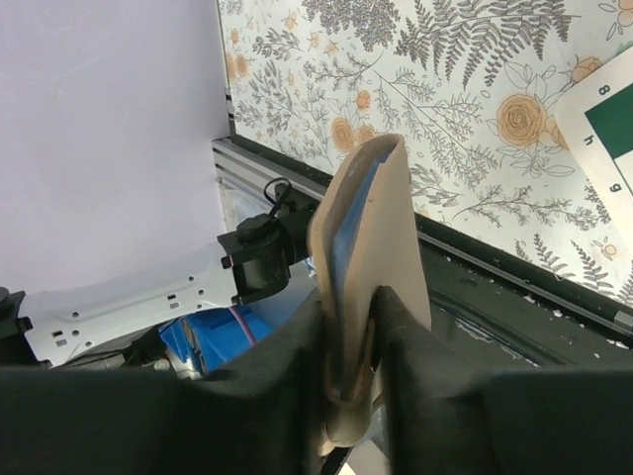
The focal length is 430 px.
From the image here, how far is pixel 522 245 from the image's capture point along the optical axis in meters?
0.348

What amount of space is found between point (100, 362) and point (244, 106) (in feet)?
1.553

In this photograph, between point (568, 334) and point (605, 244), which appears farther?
point (568, 334)

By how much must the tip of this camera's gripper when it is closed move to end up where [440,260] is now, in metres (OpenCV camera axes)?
(0.114, 0.004, 0.279)

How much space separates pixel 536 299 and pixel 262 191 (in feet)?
1.462

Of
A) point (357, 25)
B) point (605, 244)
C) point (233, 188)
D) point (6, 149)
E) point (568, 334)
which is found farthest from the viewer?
point (233, 188)

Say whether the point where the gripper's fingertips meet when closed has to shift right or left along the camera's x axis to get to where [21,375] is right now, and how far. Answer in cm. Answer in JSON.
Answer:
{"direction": "left", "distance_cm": 3.7}

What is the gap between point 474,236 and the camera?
385 mm

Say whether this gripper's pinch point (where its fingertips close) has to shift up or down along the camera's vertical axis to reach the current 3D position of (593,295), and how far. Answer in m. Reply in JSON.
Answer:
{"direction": "down", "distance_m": 0.026}

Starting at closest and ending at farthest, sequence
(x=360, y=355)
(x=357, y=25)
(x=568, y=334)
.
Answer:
(x=360, y=355) < (x=568, y=334) < (x=357, y=25)

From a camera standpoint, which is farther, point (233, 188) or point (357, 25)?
point (233, 188)

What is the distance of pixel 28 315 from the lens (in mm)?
408

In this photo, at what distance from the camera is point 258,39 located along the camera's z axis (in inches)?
21.95

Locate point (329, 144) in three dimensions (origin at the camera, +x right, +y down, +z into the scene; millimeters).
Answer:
(17, -110, 514)

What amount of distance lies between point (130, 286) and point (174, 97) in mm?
381

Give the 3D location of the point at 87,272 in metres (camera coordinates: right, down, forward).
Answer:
(-0.373, 0.058, 0.735)

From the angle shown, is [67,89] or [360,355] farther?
[67,89]

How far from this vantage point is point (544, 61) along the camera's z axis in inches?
11.24

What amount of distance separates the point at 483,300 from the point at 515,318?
35 millimetres

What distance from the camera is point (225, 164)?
768 millimetres

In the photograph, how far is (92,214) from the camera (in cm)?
70.4

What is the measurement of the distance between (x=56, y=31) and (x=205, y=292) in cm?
40.9

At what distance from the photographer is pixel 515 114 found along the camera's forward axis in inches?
12.42

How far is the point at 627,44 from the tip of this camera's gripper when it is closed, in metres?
0.244

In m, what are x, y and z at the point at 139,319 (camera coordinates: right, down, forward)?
(-0.178, 0.083, 0.451)

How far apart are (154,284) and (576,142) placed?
40.2cm

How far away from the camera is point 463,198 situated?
1.251ft
